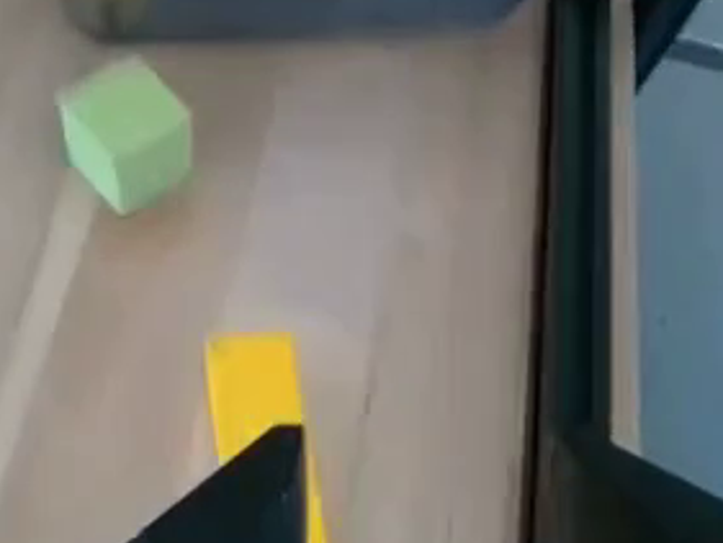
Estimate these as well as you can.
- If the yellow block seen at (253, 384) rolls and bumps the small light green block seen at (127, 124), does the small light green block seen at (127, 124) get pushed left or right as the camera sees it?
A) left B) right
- A
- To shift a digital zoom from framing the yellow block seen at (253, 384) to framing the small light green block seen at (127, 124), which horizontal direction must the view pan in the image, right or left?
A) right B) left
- B
